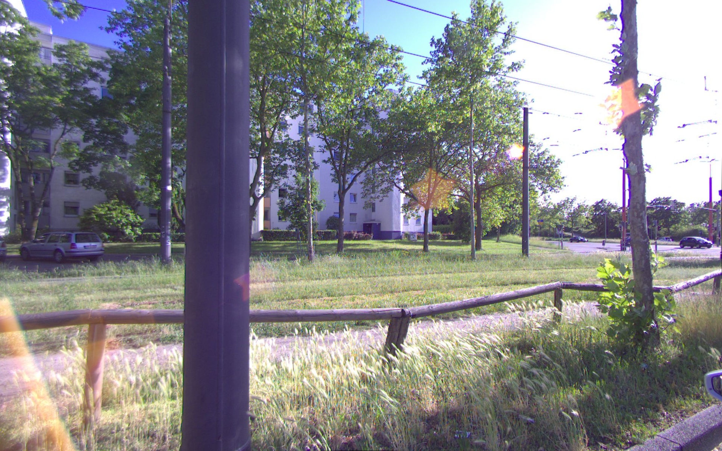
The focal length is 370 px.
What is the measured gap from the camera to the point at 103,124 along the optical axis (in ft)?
85.4

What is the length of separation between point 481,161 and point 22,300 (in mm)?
30630

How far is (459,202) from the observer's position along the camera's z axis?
4998 cm

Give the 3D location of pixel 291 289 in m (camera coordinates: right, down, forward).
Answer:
(-1.61, 1.31, 8.20)

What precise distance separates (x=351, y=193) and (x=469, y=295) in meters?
47.5

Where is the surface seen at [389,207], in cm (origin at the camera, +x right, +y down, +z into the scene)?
(362, -276, 5163)

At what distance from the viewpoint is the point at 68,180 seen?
115 ft

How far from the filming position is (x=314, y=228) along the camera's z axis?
4378 cm

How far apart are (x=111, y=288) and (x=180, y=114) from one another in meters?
8.54

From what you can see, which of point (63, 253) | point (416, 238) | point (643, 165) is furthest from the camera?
point (416, 238)

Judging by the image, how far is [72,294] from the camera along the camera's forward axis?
776 cm

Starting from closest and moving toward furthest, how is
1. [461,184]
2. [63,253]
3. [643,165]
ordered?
[643,165]
[63,253]
[461,184]

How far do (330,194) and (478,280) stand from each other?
41.8 metres

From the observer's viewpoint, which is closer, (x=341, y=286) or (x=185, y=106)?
(x=185, y=106)

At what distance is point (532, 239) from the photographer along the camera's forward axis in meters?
55.9

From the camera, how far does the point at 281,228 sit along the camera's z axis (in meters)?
41.5

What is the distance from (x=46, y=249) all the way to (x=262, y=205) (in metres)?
28.8

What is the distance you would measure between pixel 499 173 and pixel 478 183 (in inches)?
360

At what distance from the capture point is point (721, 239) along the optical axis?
23430 millimetres

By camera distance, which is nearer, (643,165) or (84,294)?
(643,165)

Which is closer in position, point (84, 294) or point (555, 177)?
point (84, 294)

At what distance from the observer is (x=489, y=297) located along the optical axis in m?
7.72

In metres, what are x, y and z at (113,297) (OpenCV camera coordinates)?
(-4.90, 1.30, 7.26)
